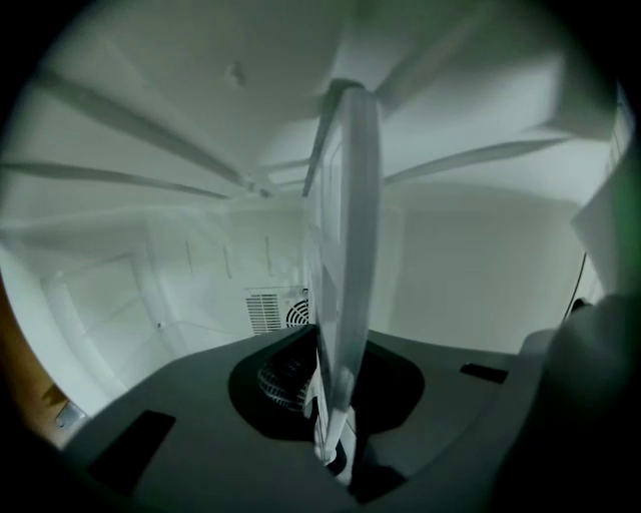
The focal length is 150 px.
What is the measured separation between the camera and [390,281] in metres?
0.226

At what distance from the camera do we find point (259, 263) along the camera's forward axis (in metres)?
0.191

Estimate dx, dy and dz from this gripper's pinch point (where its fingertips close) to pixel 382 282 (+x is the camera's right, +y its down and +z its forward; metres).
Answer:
(0.086, -0.011, 0.115)

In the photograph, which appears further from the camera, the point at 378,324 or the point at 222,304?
the point at 378,324

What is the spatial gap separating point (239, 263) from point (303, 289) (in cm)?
9.5

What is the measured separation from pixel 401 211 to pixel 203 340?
0.391 metres

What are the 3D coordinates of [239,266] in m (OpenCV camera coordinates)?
(-0.110, 0.015, 0.188)

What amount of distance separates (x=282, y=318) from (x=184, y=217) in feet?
0.657

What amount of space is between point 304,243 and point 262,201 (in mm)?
74

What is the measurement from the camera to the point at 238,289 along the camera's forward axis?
197mm

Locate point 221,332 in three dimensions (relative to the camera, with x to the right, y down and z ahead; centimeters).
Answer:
(-16.8, 13.0, 21.0)

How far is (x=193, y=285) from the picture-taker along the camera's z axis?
0.600 feet

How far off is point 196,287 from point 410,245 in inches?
12.71

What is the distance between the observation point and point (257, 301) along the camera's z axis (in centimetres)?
20.6

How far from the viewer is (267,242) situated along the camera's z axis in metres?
0.186

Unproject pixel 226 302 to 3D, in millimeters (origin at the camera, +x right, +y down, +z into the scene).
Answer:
(-142, 71, 199)

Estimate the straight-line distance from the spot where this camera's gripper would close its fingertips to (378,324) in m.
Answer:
0.178

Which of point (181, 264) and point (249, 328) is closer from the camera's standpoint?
point (181, 264)

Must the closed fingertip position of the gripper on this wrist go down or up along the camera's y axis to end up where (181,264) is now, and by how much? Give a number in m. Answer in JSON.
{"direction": "up", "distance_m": 0.040}

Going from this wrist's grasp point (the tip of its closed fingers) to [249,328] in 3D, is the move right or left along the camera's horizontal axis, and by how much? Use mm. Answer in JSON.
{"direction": "left", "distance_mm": 124}

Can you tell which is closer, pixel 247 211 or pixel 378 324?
pixel 247 211

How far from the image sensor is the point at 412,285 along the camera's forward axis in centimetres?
21.2

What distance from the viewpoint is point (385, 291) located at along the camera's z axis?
9.02 inches

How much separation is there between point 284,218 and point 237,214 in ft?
0.196

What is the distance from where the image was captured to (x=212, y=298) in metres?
0.193
